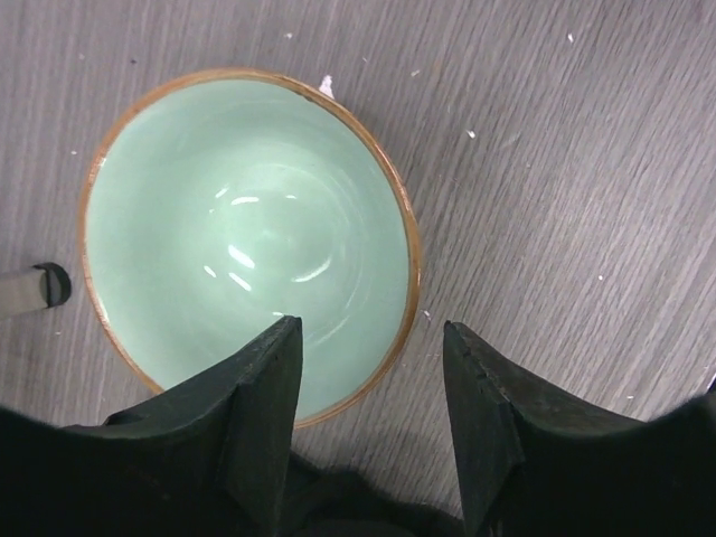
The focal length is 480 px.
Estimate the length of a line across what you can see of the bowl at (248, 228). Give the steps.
True size ≈ 11.7 cm
Edges: (82, 199), (419, 282)
Apparent size = sqrt((419 - 82)^2 + (282 - 199)^2) = 347 px
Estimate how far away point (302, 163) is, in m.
0.187
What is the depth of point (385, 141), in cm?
20.1
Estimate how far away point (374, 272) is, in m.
0.181
